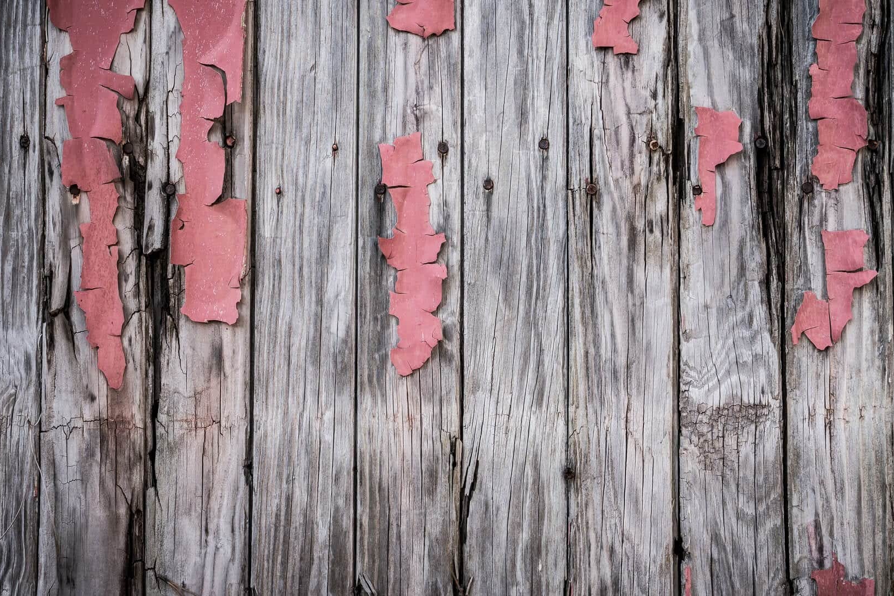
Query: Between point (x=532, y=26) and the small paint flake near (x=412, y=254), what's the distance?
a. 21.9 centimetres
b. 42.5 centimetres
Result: a
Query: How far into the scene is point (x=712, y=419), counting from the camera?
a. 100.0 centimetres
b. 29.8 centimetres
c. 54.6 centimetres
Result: c
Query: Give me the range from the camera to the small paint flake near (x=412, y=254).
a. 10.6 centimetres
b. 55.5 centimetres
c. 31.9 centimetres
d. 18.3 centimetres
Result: b
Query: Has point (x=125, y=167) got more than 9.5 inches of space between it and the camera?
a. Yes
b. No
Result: a
